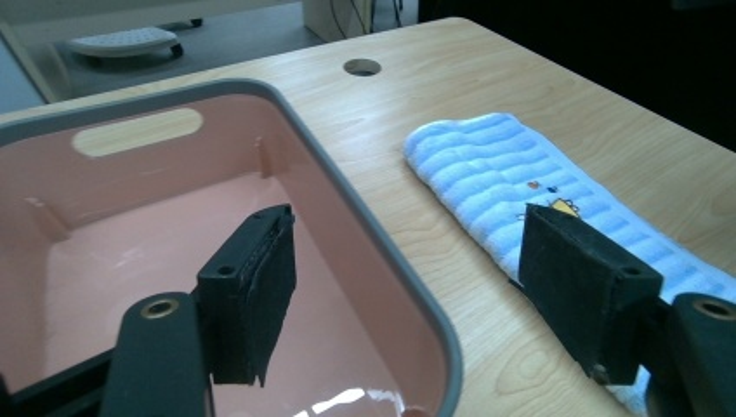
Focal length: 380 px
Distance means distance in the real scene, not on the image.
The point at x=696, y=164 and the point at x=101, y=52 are 1940 millimeters apart.
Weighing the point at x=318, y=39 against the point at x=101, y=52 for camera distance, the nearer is the point at x=101, y=52.
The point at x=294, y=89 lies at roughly 442 millimeters from the camera.
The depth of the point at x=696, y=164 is 376 millimeters.
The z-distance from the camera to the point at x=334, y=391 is 212 millimeters.
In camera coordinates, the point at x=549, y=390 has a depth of 220 millimeters.
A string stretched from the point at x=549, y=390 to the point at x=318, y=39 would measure 1940 millimeters.
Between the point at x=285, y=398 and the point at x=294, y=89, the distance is 341 millimeters.
